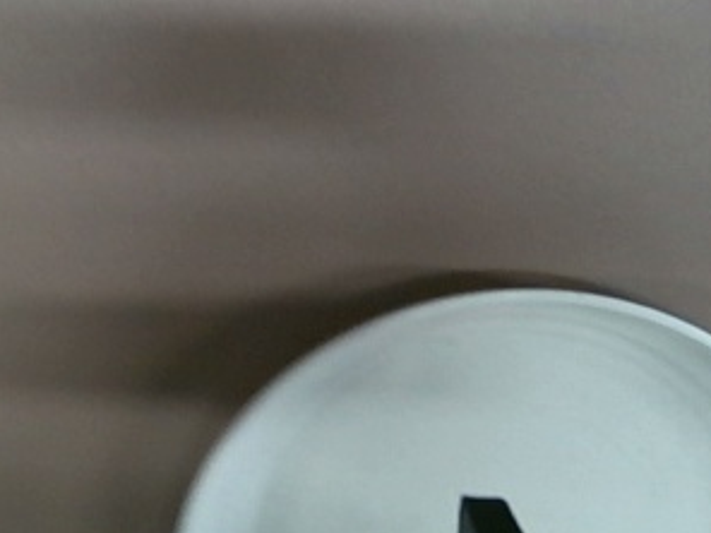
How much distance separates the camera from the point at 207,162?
0.27 m

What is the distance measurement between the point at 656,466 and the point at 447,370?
0.237 ft

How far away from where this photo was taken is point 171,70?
0.846 feet

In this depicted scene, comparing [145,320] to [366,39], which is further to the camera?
[145,320]

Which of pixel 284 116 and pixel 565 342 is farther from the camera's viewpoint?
pixel 565 342

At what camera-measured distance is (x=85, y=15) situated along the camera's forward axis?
251mm

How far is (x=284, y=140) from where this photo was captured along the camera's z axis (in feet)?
0.87

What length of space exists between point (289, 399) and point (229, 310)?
0.03 m

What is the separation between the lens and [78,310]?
27.7cm

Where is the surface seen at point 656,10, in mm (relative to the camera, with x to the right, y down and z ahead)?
(83, -72, 263)

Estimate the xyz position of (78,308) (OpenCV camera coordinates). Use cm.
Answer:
(-8.4, 1.3, 27.7)

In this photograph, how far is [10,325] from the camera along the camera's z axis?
27.7cm

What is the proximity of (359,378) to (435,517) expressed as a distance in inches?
2.13

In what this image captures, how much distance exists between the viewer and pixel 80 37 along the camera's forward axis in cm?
25.3

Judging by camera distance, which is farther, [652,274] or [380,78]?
[652,274]

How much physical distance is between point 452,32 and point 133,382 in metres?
0.14

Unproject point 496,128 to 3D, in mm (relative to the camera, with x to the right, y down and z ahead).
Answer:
(40, -40, 269)

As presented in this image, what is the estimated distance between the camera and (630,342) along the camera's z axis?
282mm

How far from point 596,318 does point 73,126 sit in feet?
0.52

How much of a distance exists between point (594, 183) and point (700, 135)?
0.106 feet

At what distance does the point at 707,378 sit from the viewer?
11.16 inches
